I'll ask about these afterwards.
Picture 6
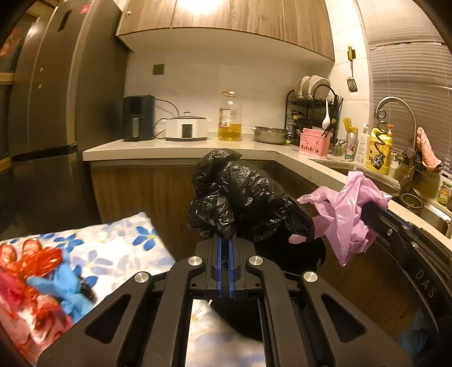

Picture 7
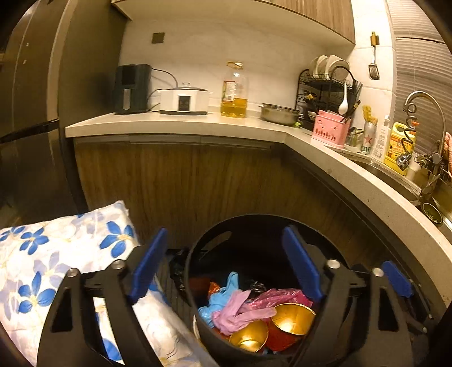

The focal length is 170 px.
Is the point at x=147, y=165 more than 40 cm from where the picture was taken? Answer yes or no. Yes
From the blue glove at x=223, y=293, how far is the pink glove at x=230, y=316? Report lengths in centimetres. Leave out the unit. 5.7
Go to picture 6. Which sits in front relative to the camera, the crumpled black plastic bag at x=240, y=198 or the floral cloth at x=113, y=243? crumpled black plastic bag
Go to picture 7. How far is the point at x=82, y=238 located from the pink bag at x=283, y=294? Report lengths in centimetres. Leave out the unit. 41.2
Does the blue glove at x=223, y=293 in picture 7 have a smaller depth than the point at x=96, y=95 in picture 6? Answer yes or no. Yes
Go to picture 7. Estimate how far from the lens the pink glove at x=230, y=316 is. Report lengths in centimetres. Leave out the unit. 21.0
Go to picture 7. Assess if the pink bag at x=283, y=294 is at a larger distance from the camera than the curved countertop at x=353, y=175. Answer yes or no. No
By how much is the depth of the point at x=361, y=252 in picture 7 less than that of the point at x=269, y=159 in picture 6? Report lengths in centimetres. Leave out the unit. 52.0
